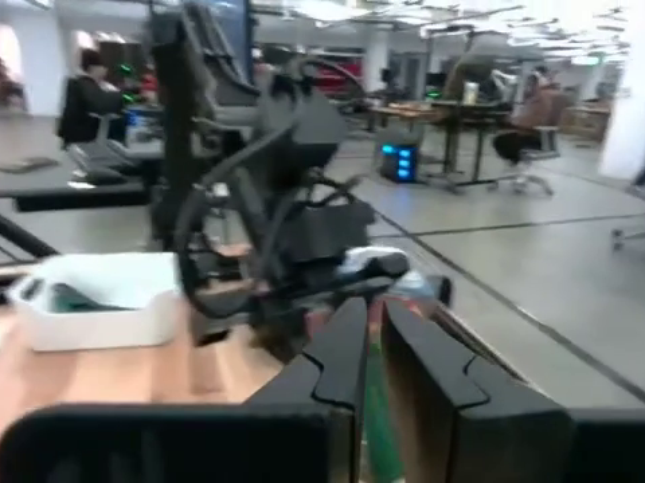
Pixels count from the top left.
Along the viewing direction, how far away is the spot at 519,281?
Approx. 112.4 in.
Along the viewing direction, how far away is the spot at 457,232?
Approx. 145.8 in.
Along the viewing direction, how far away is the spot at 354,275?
Approx. 13.6 in.
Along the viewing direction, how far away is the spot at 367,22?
Approx. 198.5 in.
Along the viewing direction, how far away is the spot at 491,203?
Approx. 180.9 in.
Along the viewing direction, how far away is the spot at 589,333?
Approx. 89.8 in.
